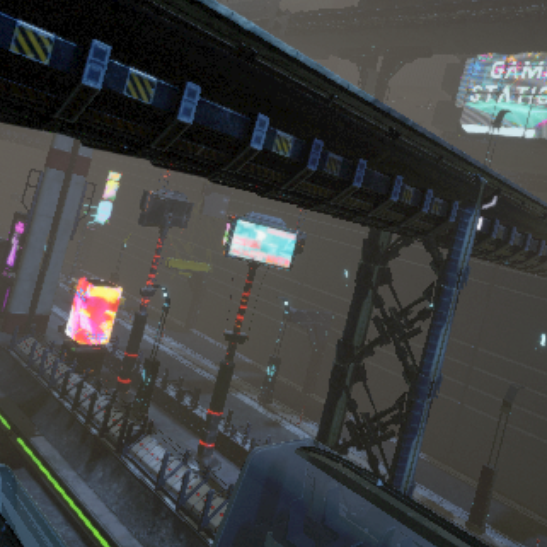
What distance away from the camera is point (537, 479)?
24.3 metres

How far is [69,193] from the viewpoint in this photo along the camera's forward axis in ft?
100

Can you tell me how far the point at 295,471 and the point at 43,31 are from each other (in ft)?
35.9

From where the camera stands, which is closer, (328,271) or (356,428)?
(356,428)

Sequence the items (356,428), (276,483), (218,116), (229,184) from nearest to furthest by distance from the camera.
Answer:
(218,116) < (229,184) < (276,483) < (356,428)

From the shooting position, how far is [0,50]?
5911mm

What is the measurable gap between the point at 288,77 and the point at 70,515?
52.5 feet

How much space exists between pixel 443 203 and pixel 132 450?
14.5 m

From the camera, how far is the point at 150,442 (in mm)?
20853

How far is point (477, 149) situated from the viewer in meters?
38.3

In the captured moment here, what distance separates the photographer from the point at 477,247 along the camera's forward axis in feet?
50.0

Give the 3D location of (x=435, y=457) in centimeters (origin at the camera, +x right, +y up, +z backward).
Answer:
(821, -903, -2785)

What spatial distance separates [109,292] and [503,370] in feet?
85.2

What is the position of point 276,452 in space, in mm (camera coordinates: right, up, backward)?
(141, -3949, -12850)

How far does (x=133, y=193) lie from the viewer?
1961 inches

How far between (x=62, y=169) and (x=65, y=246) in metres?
4.30

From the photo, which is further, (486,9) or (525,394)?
(486,9)

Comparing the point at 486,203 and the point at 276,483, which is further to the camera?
the point at 486,203

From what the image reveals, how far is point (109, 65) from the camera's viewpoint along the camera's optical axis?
21.4ft

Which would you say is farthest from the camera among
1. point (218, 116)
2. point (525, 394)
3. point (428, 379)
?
point (525, 394)

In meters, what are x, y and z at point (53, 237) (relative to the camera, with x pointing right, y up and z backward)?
(-11.96, 2.17, -31.01)

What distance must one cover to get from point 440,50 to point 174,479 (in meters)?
30.2

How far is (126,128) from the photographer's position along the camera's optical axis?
7.24m
